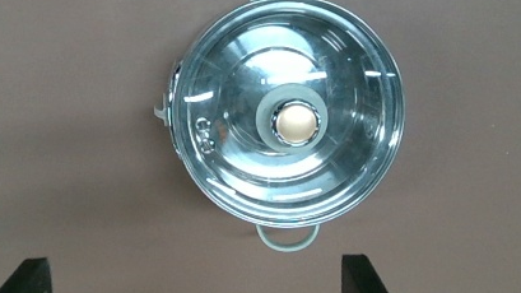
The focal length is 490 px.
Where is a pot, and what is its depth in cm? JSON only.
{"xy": [291, 121], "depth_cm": 46.7}
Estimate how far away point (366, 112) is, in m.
0.570
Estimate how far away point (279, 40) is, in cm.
60.9
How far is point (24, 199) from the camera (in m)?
0.642
